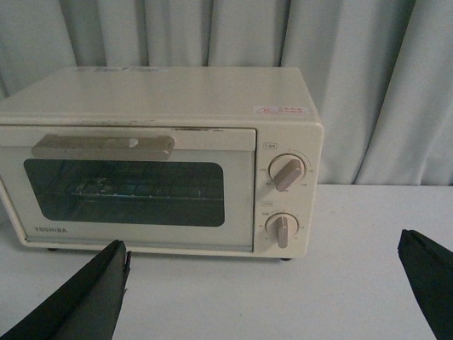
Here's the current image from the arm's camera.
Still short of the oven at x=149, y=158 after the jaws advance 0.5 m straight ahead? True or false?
false
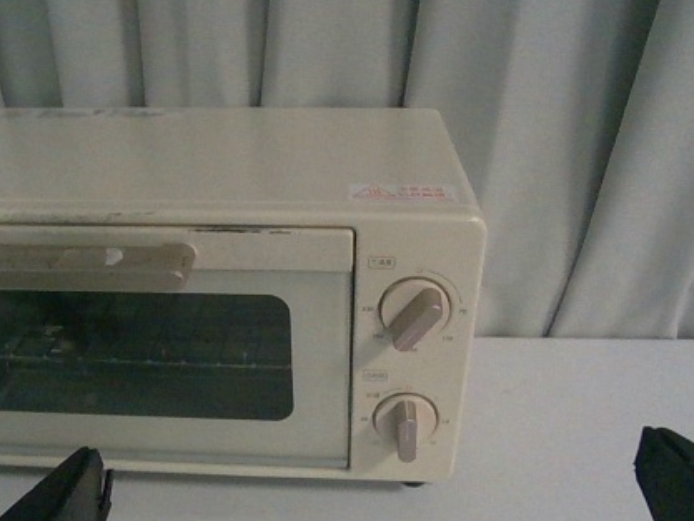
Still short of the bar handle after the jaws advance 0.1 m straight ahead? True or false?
true
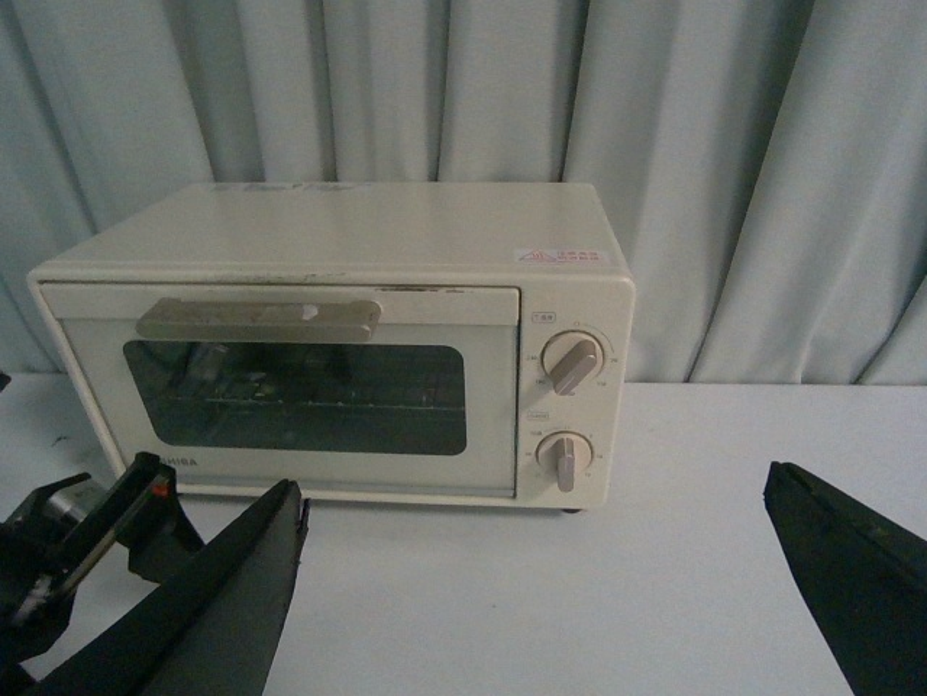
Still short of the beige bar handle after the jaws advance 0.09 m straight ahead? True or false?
true
